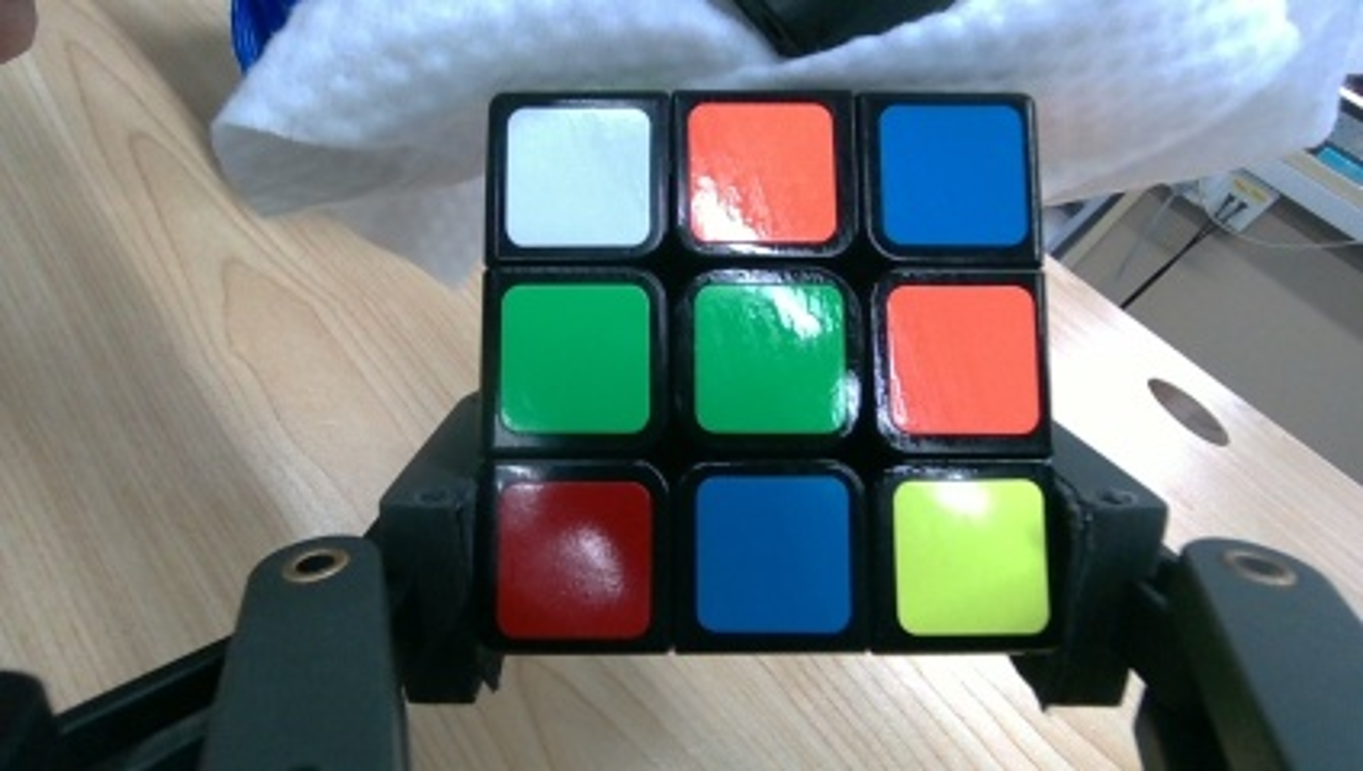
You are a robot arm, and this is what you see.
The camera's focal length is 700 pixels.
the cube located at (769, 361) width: 1.6 centimeters.
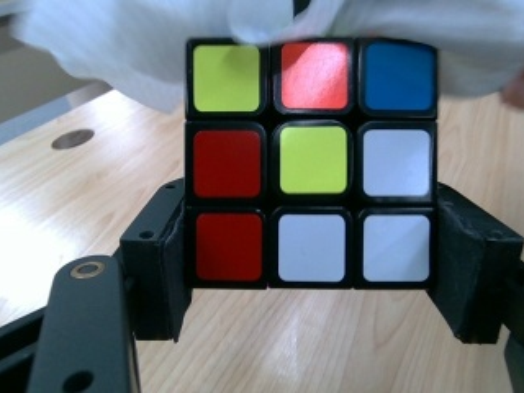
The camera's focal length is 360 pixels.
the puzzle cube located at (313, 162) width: 5.8 centimeters.
